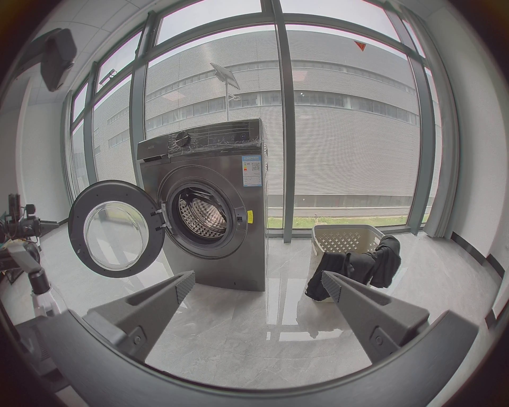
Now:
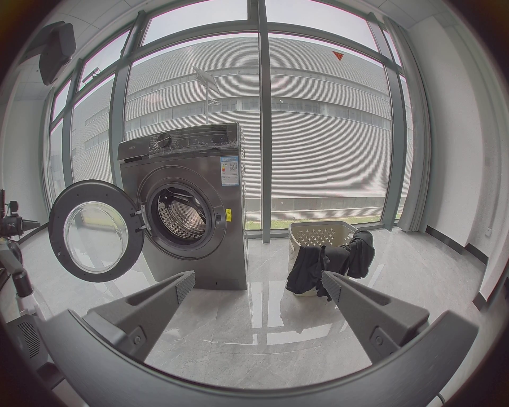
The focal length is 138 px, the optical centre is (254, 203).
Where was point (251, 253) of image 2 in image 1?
[271, 253]
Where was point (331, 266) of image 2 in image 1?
[354, 275]
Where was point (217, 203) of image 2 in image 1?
[239, 205]
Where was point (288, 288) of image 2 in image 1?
[307, 294]
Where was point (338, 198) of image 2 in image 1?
[363, 199]
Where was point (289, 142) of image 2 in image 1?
[312, 137]
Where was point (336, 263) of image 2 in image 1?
[360, 272]
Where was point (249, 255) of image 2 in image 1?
[270, 255]
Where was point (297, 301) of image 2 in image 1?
[315, 307]
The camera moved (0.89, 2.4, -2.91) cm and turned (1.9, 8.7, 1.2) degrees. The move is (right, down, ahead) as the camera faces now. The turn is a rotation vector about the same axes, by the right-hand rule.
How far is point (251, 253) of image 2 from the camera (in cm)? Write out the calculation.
Match in image 1: (271, 253)
Lens distortion: small
With the camera's turn undone = (271, 253) rotated by (-1.9, -8.7, -1.2) degrees = (251, 258)
Shift in y = 258 - 253 = 5 px, too small to triangulate
Estimated depth: about 104.8 cm
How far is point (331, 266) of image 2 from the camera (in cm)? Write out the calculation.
Match in image 1: (354, 275)
Lens distortion: too large to triangulate
Estimated depth: about 49.8 cm
